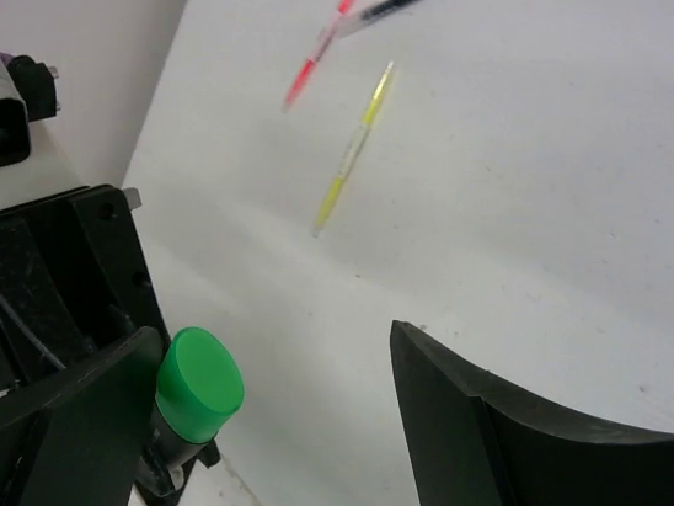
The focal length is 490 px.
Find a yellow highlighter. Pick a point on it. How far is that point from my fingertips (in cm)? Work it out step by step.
Where the fingertips would meet: pixel (275, 334), depth ~ 14.9 cm
Yellow highlighter: pixel (357, 142), depth ~ 40.7 cm
Ahead = object depth - fingertip depth = 40.7 - 14.9 = 25.8 cm
Right of the fingertips ~ 5.9 cm
Down from the fingertips ~ -12.8 cm
Straight-line distance = sqrt(ahead**2 + right**2 + down**2) = sqrt(25.8**2 + 5.9**2 + (-12.8)**2) = 29.4 cm
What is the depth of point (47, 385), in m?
0.10
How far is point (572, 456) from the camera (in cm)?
5.3
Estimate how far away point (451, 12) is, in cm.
36.1
